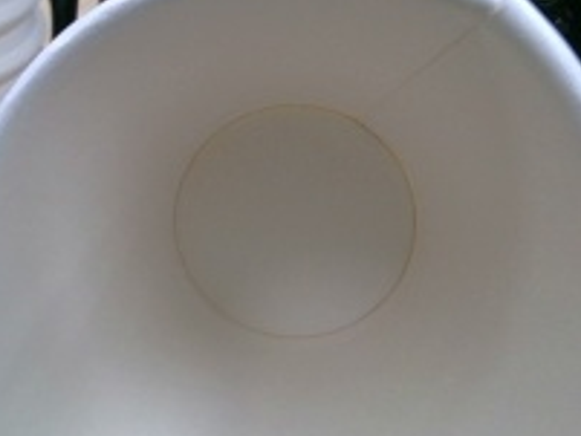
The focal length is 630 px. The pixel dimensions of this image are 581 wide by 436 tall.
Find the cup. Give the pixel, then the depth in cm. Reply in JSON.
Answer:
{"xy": [293, 258], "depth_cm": 10.9}

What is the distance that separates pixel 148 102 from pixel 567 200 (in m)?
0.05

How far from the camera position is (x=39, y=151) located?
70mm

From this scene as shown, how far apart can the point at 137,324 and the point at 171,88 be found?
0.123ft

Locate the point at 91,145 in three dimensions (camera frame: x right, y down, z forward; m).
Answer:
(-0.026, -0.009, 0.078)

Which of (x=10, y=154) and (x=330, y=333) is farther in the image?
(x=330, y=333)

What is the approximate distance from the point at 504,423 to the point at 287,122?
0.05 metres

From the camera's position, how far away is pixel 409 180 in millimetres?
101

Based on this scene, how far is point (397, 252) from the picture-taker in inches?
4.15

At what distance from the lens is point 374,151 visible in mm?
101

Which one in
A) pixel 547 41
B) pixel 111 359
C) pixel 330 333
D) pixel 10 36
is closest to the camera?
pixel 547 41

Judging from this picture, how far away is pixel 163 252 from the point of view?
0.10 meters

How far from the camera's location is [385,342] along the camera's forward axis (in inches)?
3.98

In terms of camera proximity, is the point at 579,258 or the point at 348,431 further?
the point at 348,431

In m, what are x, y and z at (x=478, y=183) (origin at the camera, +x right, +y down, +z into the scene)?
(0.023, -0.004, 0.084)

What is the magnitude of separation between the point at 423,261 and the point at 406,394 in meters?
0.02

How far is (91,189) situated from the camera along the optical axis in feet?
0.27

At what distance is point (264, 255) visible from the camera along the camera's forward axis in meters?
0.11
